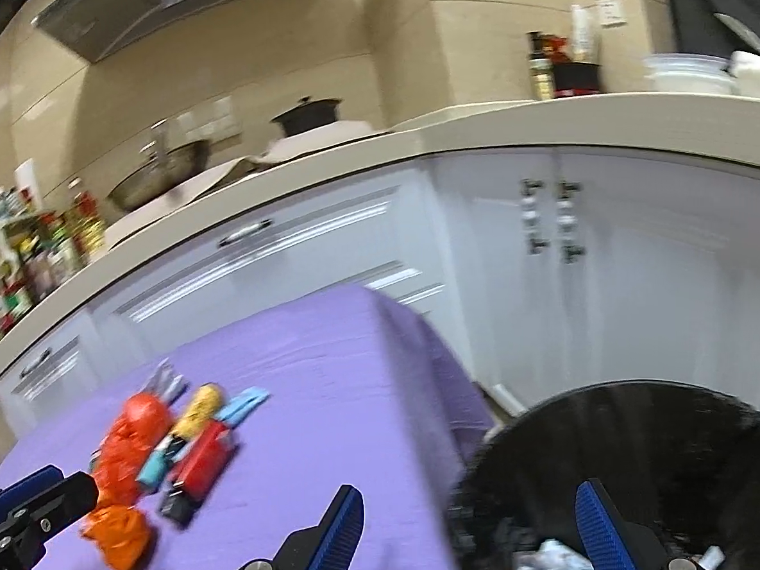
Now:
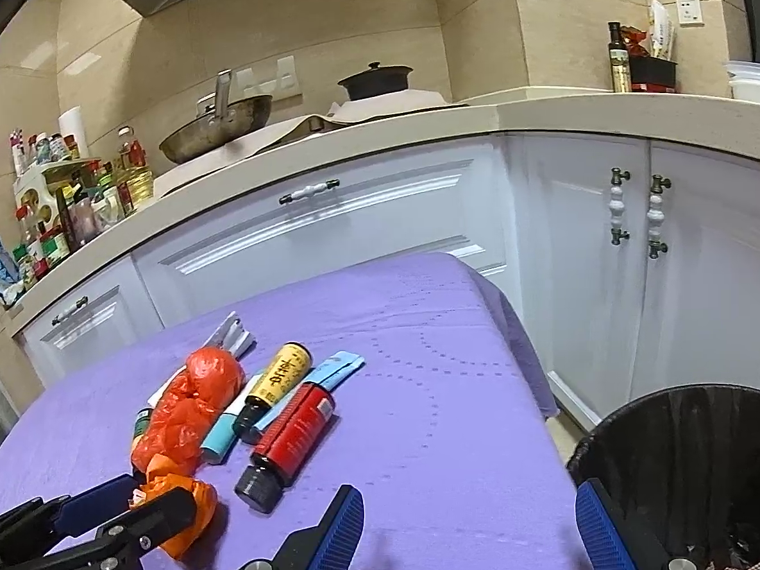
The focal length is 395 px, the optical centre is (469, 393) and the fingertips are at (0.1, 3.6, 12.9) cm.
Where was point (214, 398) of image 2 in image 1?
[147, 437]
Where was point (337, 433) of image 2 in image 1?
[242, 458]
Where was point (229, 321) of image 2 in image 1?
[162, 368]
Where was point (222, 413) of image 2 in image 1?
[154, 449]
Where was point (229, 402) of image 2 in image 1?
[160, 439]
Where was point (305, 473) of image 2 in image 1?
[215, 494]
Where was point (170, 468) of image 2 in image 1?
[111, 499]
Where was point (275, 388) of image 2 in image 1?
[193, 424]
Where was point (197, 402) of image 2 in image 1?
[133, 441]
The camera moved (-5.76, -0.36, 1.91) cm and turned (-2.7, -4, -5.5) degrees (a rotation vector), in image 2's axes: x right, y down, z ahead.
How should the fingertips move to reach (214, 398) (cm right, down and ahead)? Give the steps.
Match in image 1: (147, 437)
Lens distortion: too large to triangulate
Depth by eye ~ 21.0 cm
Right of the camera ~ -16.0 cm
Down from the camera ~ 0.3 cm
Offset = (right, down, depth) - fingertips = (-16.0, 0.3, 21.0) - (0.1, 3.6, 12.9) = (-16.1, -3.3, 8.1) cm
Is that point where the fingertips would close? no
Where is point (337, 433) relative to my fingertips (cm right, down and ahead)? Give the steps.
Match in image 1: (242, 458)
Lens distortion: too large to triangulate
Depth by eye ~ 20.1 cm
Right of the camera ~ -7.0 cm
Down from the camera ~ 2.1 cm
Offset = (right, down, depth) - fingertips = (-7.0, 2.1, 20.1) - (0.1, 3.6, 12.9) = (-7.1, -1.5, 7.2) cm
Is that point where the fingertips would close? no
